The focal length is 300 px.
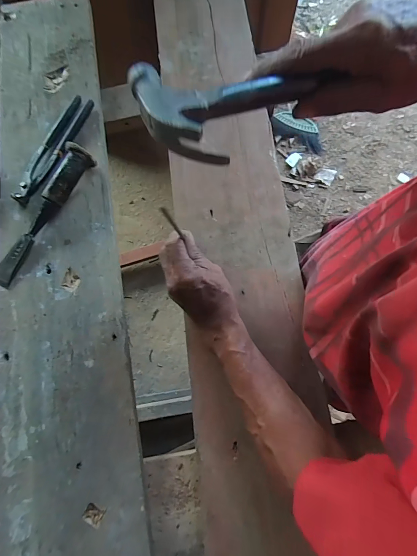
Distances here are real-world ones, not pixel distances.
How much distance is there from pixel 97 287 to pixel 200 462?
273 mm

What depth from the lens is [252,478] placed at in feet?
1.269

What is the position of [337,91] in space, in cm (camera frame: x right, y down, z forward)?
(10.2, -14.8, 23.3)

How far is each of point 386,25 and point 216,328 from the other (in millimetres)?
315

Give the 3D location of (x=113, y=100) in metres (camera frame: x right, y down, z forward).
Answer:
(-0.183, -0.341, 0.562)

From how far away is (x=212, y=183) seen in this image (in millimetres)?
491

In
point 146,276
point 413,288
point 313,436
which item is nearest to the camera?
point 413,288

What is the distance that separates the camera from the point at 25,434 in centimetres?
40.3

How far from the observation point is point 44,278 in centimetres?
44.9

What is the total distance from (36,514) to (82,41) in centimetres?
78.5

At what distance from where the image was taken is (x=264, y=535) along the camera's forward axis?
0.378 metres

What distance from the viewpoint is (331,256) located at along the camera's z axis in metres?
0.379

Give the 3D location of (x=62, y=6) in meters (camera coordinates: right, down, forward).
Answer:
(-0.306, -0.571, 0.606)

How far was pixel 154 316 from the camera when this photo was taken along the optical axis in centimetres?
131.4

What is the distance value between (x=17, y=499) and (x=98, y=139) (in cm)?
53.6

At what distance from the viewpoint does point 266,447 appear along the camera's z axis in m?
0.316

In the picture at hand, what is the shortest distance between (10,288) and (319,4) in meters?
2.379

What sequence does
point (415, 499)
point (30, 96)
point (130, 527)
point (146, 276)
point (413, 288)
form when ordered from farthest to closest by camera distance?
point (146, 276)
point (30, 96)
point (130, 527)
point (413, 288)
point (415, 499)

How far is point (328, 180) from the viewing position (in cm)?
142.9

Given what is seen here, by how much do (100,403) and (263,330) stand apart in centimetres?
23.9

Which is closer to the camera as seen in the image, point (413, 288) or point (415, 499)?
point (415, 499)

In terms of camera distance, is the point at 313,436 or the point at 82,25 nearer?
the point at 313,436

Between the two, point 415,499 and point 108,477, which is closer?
point 415,499
